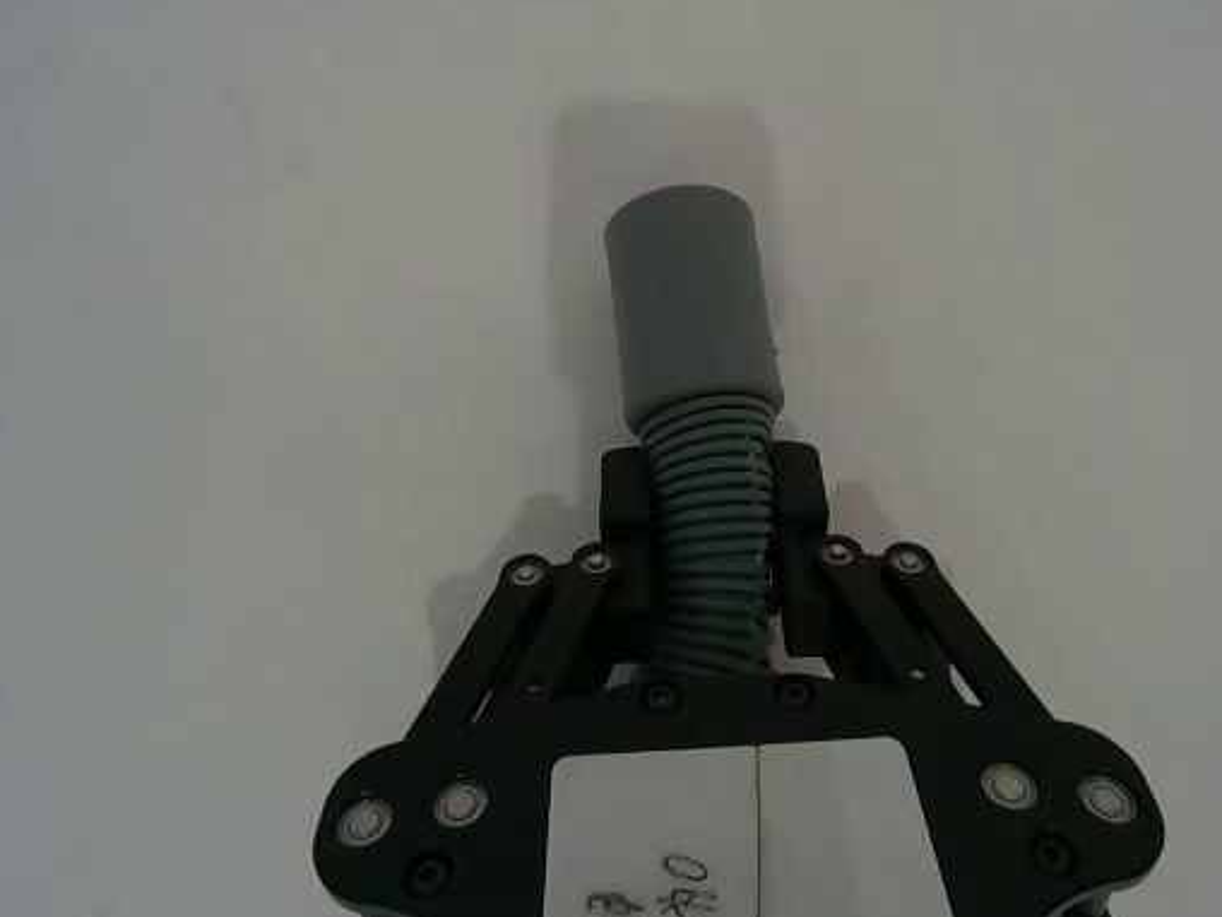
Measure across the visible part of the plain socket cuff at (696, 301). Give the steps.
Physical size ≈ 2.8 cm
Edge pixels: (615, 313), (763, 292)
Size in pixels = √((763 − 615)² + (313 − 292)²) = 149 px
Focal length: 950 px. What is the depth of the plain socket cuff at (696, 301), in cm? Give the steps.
Depth = focal length × physical size / size in pixels = 950 × 2.8 / 149 = 17.9 cm
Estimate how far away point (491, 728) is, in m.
0.114
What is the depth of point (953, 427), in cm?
18.8
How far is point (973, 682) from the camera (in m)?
0.132
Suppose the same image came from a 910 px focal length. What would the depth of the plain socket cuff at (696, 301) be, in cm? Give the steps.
Depth = focal length × physical size / size in pixels = 910 × 2.8 / 149 = 17.1 cm
